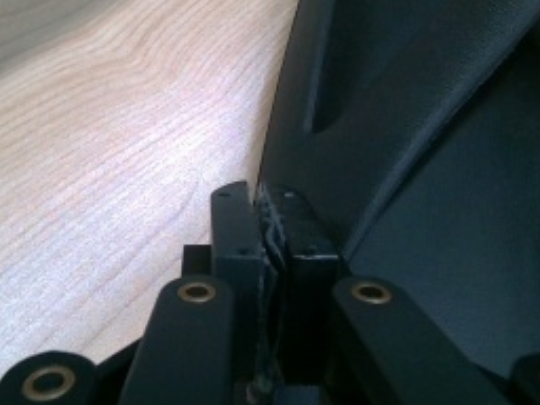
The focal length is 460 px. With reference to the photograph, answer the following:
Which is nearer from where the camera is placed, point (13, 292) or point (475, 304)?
point (13, 292)

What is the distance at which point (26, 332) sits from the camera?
0.11 metres

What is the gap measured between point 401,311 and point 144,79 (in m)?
0.11

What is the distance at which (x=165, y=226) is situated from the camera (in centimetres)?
13.4

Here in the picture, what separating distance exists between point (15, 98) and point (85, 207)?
0.04 m

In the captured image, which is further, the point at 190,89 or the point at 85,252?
the point at 190,89

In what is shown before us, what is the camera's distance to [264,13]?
0.577 ft

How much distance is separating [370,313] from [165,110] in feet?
0.34

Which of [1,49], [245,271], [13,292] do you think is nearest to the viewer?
[245,271]

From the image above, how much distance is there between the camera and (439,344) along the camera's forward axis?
0.07 m

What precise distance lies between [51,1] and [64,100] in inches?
1.56

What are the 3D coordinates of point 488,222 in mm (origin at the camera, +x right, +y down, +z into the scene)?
(74, 7, 168)

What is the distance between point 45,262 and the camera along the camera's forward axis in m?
0.12

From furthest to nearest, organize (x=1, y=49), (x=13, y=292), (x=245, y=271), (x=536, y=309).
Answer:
(x=536, y=309) → (x=1, y=49) → (x=13, y=292) → (x=245, y=271)

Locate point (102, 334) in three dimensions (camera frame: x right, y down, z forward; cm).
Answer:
(-4.5, 3.5, 11.7)

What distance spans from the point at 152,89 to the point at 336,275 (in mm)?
97

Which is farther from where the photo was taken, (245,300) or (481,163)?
(481,163)

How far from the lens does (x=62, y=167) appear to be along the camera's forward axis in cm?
13.0

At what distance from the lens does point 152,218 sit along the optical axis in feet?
0.44

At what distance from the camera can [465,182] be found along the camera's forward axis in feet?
0.56

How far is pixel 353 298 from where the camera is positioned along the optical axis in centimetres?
7.5

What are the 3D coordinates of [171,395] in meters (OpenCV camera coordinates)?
(-0.012, 0.023, 0.053)
